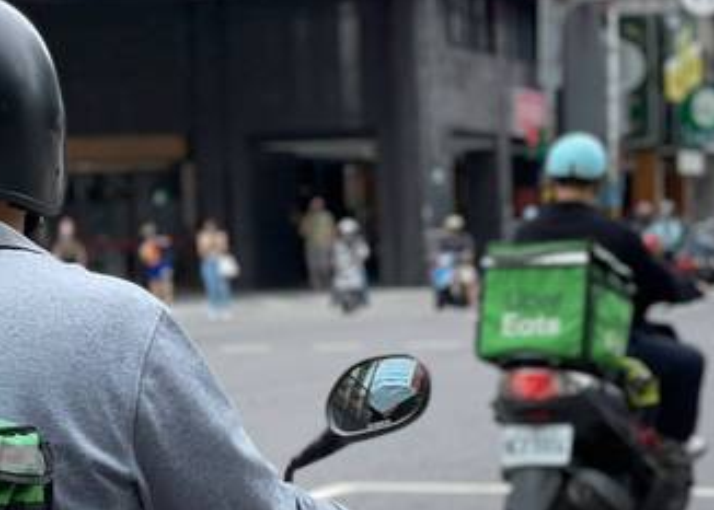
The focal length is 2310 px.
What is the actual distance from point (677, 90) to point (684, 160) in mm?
6651

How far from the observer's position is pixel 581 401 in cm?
858

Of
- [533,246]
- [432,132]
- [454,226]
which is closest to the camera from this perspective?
[533,246]

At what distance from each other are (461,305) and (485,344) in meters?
26.5

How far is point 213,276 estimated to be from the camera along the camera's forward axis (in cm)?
3459

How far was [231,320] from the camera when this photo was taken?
1271 inches

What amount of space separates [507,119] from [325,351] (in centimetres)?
2823

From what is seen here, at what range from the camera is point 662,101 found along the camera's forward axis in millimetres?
64921

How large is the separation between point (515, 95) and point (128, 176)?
9681 mm

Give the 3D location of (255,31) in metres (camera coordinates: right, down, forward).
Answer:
(-1.98, -4.32, 45.14)

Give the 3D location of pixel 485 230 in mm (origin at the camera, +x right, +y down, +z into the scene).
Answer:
(2743, -510, 49790)

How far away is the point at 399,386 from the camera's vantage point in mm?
2767

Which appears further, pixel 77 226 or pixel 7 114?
pixel 77 226

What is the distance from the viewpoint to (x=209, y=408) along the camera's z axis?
8.06 ft

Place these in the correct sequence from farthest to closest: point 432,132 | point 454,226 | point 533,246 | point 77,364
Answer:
point 432,132, point 454,226, point 533,246, point 77,364

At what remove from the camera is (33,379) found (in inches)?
93.7

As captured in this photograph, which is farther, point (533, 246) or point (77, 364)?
point (533, 246)

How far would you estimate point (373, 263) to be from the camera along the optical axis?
46529mm

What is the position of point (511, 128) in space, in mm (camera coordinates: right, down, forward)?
(3342, -2743, 50518)

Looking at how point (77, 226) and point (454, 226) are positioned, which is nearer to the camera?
point (454, 226)

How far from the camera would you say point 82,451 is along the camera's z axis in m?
2.41

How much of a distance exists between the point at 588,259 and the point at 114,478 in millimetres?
6230

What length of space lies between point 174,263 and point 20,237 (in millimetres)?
43117
